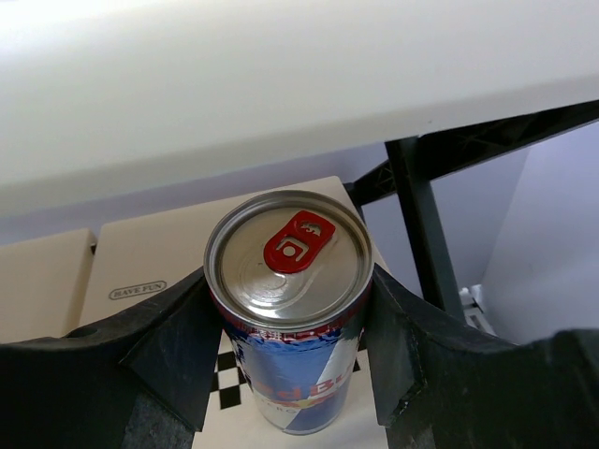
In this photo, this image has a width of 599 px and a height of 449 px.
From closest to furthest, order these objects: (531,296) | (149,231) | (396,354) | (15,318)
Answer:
(396,354), (15,318), (149,231), (531,296)

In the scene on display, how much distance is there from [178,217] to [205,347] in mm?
241

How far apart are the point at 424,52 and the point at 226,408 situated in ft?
0.703

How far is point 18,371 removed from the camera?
1.80 inches

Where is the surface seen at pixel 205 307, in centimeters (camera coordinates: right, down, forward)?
(-3.1, 2.6, 11.4)

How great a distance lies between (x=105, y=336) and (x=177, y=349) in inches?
0.85

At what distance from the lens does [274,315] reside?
0.341ft

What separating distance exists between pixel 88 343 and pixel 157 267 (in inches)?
9.57

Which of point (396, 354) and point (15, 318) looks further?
point (15, 318)

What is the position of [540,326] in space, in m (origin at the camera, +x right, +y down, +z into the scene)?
(0.276, 0.123, 0.429)

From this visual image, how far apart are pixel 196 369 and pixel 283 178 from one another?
0.270 m

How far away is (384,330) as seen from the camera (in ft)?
0.331

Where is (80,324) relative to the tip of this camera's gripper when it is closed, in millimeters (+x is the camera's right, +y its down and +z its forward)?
(-155, 54, 110)

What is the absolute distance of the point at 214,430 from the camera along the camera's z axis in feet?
0.659

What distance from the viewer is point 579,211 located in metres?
0.345

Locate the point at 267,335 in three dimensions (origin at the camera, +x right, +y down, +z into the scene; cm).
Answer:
(-1.1, 3.2, 10.5)

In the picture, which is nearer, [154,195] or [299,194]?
[299,194]

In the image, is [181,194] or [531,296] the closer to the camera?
[181,194]

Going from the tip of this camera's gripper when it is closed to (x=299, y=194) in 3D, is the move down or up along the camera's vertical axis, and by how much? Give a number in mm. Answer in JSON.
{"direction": "up", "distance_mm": 28}

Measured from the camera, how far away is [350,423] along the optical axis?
19.7 centimetres

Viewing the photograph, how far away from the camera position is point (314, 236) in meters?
0.116

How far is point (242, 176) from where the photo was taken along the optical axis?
0.353m

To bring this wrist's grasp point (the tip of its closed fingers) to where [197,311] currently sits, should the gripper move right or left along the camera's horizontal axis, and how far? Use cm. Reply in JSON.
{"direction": "left", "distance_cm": 2.6}

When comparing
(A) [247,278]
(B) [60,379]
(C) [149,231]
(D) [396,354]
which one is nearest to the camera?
(B) [60,379]

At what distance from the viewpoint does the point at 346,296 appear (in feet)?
0.351

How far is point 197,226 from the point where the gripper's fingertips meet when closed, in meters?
0.199

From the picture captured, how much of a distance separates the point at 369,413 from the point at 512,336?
37.6cm
